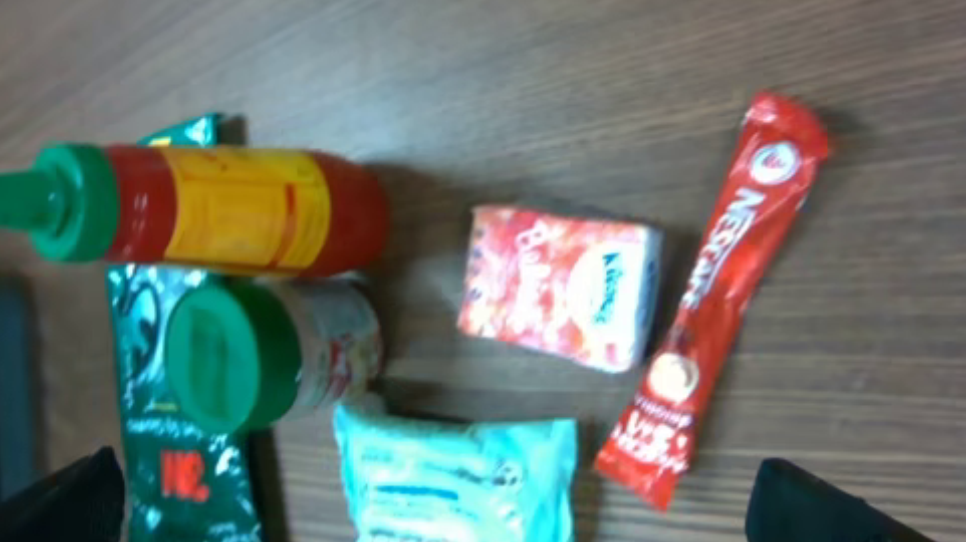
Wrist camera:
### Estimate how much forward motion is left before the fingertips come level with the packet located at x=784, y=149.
142 millimetres

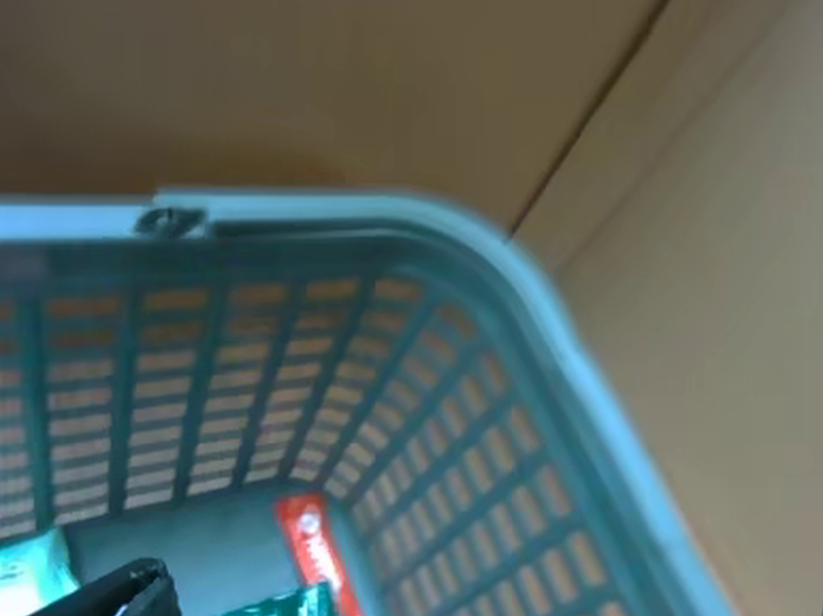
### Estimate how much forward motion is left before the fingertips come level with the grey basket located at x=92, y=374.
201 millimetres

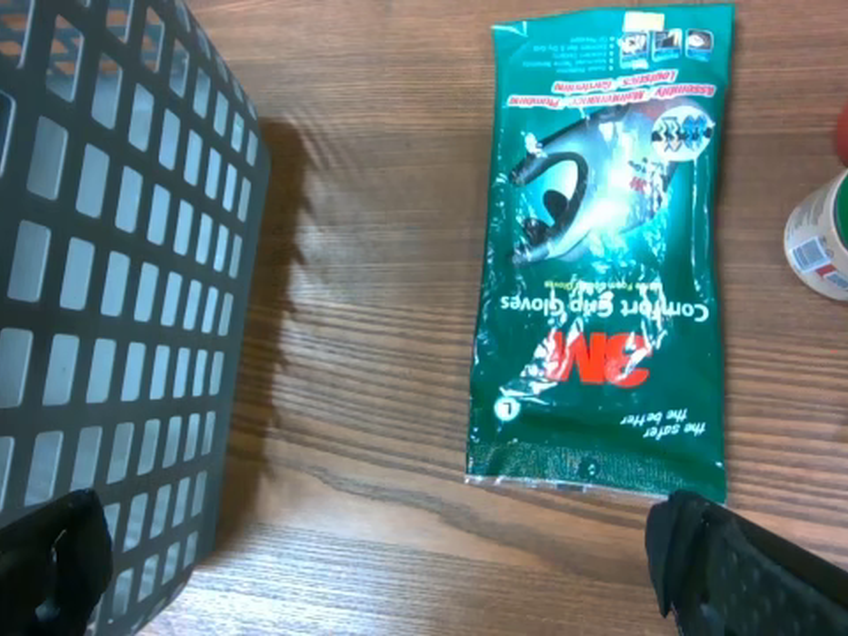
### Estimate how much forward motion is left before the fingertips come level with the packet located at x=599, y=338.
222 millimetres

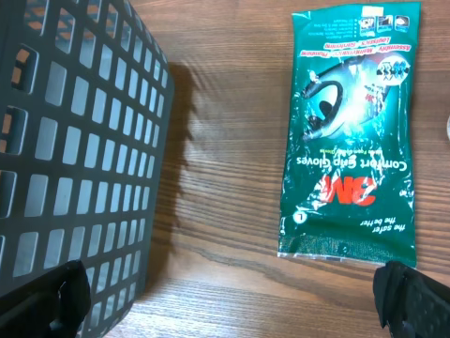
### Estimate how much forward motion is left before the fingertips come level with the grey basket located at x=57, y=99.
126 millimetres

